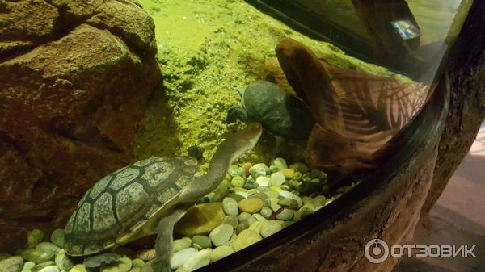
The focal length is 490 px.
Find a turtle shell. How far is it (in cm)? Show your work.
Location: (126, 204)
Endpoints: (65, 246), (192, 159)
Size in the image = √((192 - 65)² + (246 - 159)²) = 154 px
True size ≈ 21.8 cm
Depth = focal length × true size / size in the image = 490 × 21.8 / 154 = 69.4 cm
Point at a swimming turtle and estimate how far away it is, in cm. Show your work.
Location: (273, 111)
Endpoints: (242, 99), (313, 125)
Size in the image = √((313 - 242)² + (125 - 99)²) = 76 px
True size ≈ 12.9 cm
Depth = focal length × true size / size in the image = 490 × 12.9 / 76 = 83.2 cm
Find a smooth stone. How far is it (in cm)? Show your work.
Location: (200, 219)
Endpoints: (175, 231), (222, 209)
Size in the image = √((222 - 175)² + (231 - 209)²) = 52 px
True size ≈ 7.1 cm
Depth = focal length × true size / size in the image = 490 × 7.1 / 52 = 66.9 cm
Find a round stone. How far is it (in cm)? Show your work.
Location: (36, 255)
Endpoints: (20, 254), (53, 257)
Size in the image = √((53 - 20)² + (257 - 254)²) = 33 px
True size ≈ 4.4 cm
Depth = focal length × true size / size in the image = 490 × 4.4 / 33 = 65.3 cm
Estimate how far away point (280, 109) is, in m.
0.838
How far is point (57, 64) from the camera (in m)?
0.648
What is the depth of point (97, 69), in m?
0.684
